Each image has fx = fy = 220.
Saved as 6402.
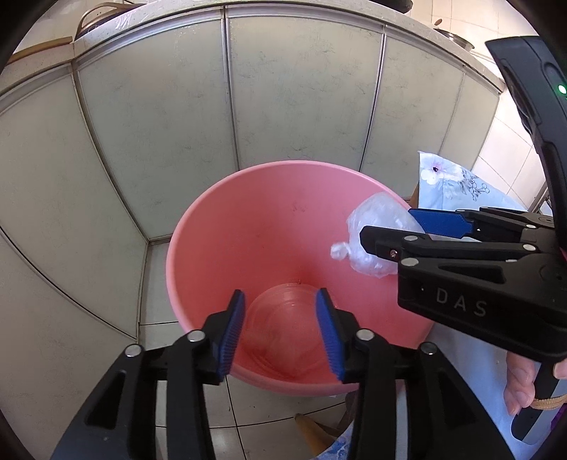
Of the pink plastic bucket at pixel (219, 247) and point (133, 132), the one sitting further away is point (133, 132).
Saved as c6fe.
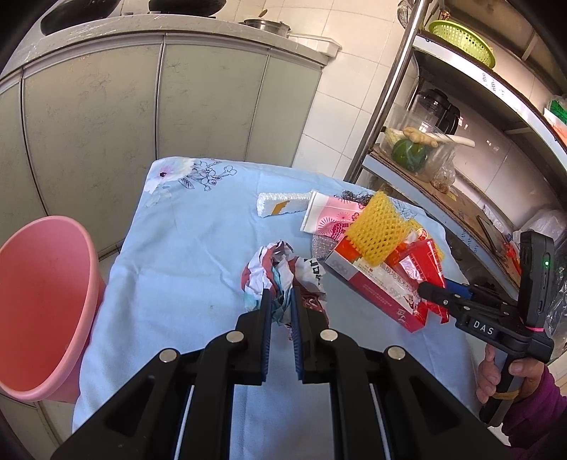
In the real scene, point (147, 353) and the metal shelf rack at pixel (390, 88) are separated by 0.67 m, point to point.
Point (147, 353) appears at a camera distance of 0.13 m.
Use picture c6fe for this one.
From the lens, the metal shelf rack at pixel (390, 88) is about 0.41 m away.
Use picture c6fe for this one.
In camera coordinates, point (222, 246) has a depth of 0.22 m.
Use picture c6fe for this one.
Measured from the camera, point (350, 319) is 0.20 m away.
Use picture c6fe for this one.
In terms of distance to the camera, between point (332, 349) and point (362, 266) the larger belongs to point (362, 266).
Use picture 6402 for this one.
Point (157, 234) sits 0.70 m from the camera.
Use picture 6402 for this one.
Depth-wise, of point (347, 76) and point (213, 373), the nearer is point (213, 373).
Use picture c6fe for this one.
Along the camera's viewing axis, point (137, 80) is 0.35 m out.
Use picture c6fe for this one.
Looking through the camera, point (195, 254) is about 0.21 m away.
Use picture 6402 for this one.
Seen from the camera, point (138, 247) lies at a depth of 0.63 m.
